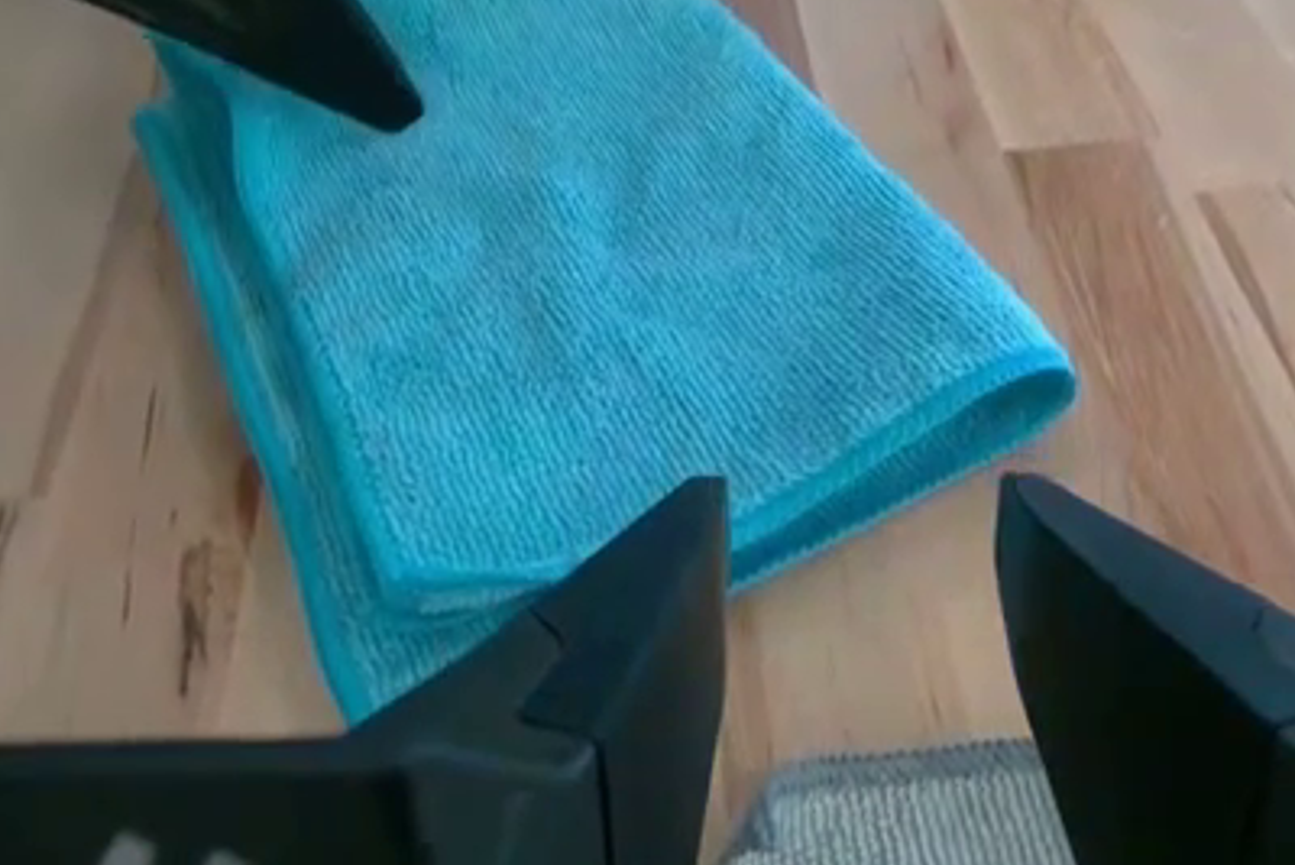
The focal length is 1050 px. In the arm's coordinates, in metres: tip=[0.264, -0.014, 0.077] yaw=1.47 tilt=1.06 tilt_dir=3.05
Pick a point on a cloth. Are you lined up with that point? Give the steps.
Cloth: pixel (911, 837)
Where the gripper would land if lowered straight down: (842, 787)
Gap right in the picture ~ 0.011 m
Gap up in the picture ~ -0.008 m
Picture right, in the arm's axes = (cos(yaw), sin(yaw)) = (cos(1.47), sin(1.47)) = (0.101, 0.995)
Picture up, in the arm's axes = (-sin(yaw), cos(yaw)) = (-0.995, 0.101)
Move = gap right * picture right + gap up * picture up = 0.011 * (0.101, 0.995) + (-0.008) * (-0.995, 0.101) = (0.009, 0.010) m
Target = tip + move = (0.264, -0.014) + (0.009, 0.010) = (0.273, -0.004) m
Length of the move = sqrt(0.009**2 + 0.010**2) = 0.013 m
Lined up (within 0.02 m)? 0.013 < 0.02, so yes
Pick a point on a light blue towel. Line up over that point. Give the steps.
Light blue towel: pixel (603, 289)
Where the gripper would land if lowered straight down: (842, 787)
Gap right in the picture ~ -0.048 m
Gap up in the picture ~ 0.095 m
Picture right, in the arm's axes = (cos(yaw), sin(yaw)) = (cos(1.47), sin(1.47)) = (0.101, 0.995)
Picture up, in the arm's axes = (-sin(yaw), cos(yaw)) = (-0.995, 0.101)
Move = gap right * picture right + gap up * picture up = -0.048 * (0.101, 0.995) + 0.095 * (-0.995, 0.101) = (-0.099, -0.038) m
Target = tip + move = (0.264, -0.014) + (-0.099, -0.038) = (0.165, -0.052) m
Length of the move = sqrt((-0.099)**2 + (-0.038)**2) = 0.106 m
Lined up to begin with (within 0.02 m)? 0.106 >= 0.02, so no
